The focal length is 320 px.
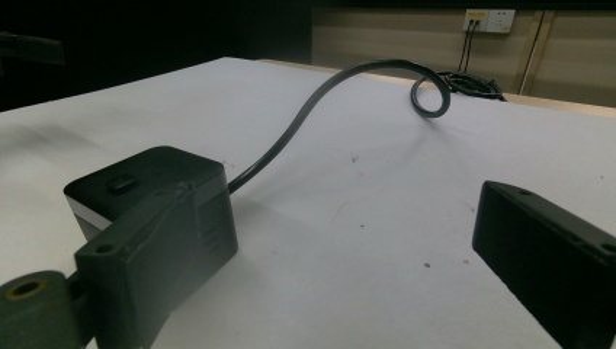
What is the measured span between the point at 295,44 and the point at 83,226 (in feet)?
4.01

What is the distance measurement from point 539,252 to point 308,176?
0.649 feet

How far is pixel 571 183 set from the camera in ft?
0.75

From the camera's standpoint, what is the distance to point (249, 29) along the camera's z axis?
1.03 m

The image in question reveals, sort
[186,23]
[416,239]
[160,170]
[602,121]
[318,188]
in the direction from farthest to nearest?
[186,23] > [602,121] > [318,188] > [416,239] > [160,170]

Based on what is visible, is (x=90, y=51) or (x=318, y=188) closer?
(x=318, y=188)

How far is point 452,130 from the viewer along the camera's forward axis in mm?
313

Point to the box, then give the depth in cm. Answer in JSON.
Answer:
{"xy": [146, 181], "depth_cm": 15.3}

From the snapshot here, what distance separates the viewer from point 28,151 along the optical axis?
32.4cm

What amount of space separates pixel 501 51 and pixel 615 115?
41.79 inches

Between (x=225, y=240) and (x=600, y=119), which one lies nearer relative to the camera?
(x=225, y=240)

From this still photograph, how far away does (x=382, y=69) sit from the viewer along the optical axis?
0.782 ft

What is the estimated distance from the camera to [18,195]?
254mm

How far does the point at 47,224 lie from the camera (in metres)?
0.22

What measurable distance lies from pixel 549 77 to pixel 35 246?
1.52m

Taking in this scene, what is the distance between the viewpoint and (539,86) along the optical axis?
1214 mm

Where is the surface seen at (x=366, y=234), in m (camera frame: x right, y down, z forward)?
(0.037, 0.038, 0.197)

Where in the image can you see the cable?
[300,121]

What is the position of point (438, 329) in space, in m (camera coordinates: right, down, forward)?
(0.059, 0.070, 0.142)
